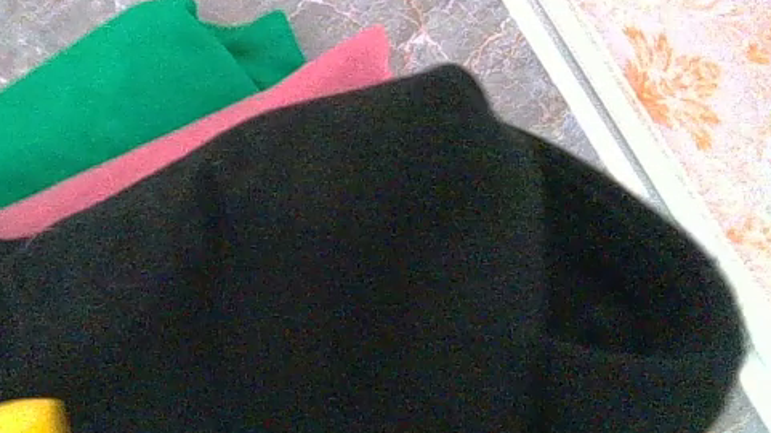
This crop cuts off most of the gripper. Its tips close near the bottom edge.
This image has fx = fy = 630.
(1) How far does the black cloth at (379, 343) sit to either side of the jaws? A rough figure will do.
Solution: Right 1 centimeter
